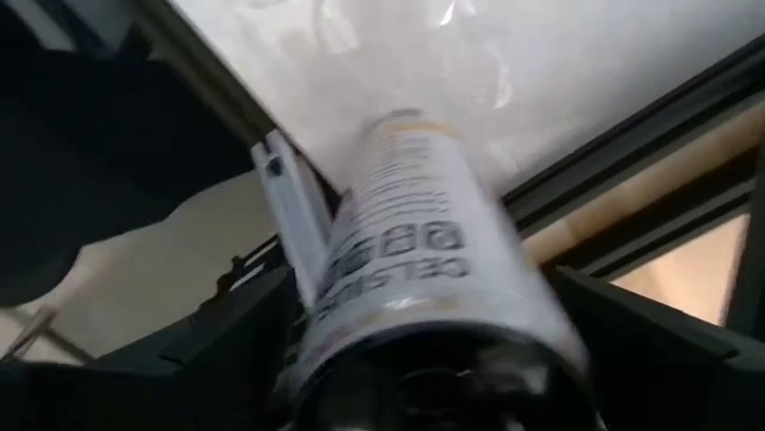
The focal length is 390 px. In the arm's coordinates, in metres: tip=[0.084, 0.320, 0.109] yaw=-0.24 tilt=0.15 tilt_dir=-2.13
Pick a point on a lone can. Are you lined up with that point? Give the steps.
Lone can: pixel (411, 275)
Where the gripper would land: (419, 150)
Error right in the image ≈ -0.005 m
Error up in the image ≈ 0.025 m (measured parallel to the ground, though from here the point appears below the landing spot)
Image right, in the arm's axes = (cos(yaw), sin(yaw)) = (cos(-0.24), sin(-0.24)) = (0.971, -0.238)
Image up, in the arm's axes = (-sin(yaw), cos(yaw)) = (0.238, 0.971)
Move = error right · image right + error up · image up = -0.005 · (0.971, -0.238) + 0.025 · (0.238, 0.971) = (0.001, 0.025) m
Target = tip + move = (0.084, 0.320) + (0.001, 0.025) = (0.085, 0.345) m
Length of the move = √(0.001² + 0.025²) = 0.025 m
Lined up (within 0.02 m)? 0.025 ≥ 0.02, so no
